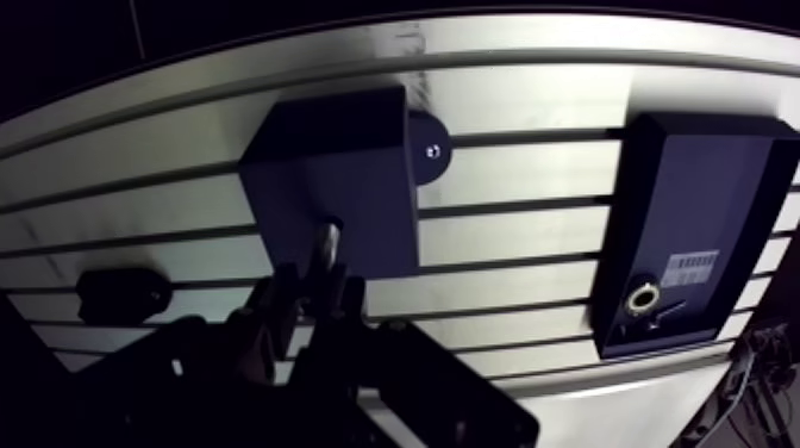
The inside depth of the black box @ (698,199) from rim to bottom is 2.4cm.
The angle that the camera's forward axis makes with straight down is 38°.
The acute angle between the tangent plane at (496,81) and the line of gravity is 90°.
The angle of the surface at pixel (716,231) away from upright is 89°.
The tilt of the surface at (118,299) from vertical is 49°.
